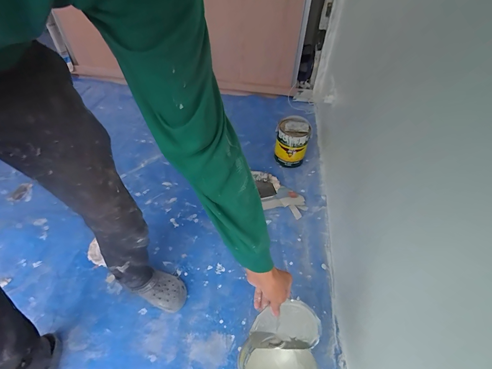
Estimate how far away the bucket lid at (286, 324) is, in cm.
55.5
